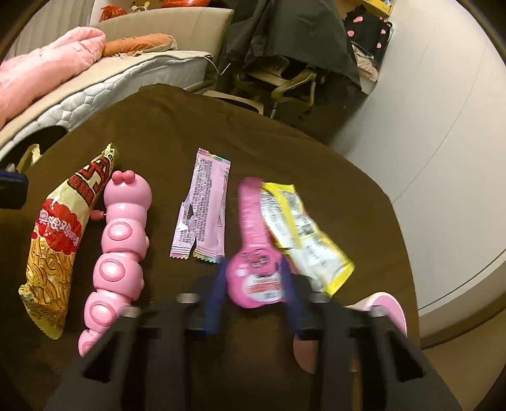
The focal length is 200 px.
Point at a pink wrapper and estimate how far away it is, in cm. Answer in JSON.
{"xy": [201, 218], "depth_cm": 14.8}
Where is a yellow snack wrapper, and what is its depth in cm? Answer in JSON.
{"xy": [310, 248], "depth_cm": 15.7}
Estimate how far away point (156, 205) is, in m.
0.145
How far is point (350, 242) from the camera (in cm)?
20.7
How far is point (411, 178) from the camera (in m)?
0.472
